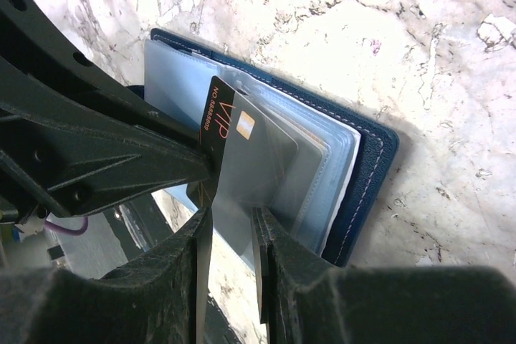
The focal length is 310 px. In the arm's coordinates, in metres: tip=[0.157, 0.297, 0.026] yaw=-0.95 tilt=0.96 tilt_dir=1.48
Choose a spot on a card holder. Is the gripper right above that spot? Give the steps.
Card holder: at (378, 137)
Going straight down, the gripper lands at: (246, 207)
Offset right in the image ~ 0.059 m
Offset up in the image ~ 0.044 m
Image right, in the arm's axes = (cos(yaw), sin(yaw)) = (cos(-0.95), sin(-0.95)) = (0.582, -0.813)
Image up, in the arm's axes = (-sin(yaw), cos(yaw)) = (0.813, 0.582)
Move = offset right * image right + offset up * image up = 0.059 * (0.582, -0.813) + 0.044 * (0.813, 0.582) = (0.070, -0.022) m
Goal = tip + move = (0.157, 0.297) + (0.070, -0.022) = (0.227, 0.275) m
Length of the move = sqrt(0.070**2 + (-0.022)**2) = 0.073 m
Lined up (within 0.02 m)? 0.073 >= 0.02, so no
